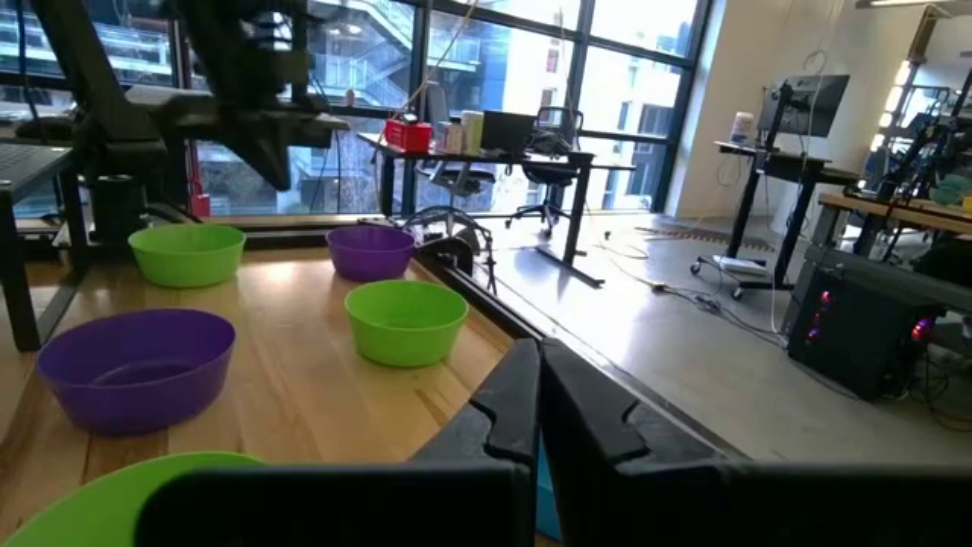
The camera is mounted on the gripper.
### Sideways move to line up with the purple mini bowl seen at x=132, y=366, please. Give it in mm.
Should be 300 mm left.

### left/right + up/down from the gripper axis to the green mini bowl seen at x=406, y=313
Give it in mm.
It's 106 mm left and 168 mm down.

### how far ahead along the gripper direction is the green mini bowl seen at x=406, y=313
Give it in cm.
38.2 cm or so.

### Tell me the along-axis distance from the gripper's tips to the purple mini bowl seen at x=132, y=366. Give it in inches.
Close to 9.5 in.

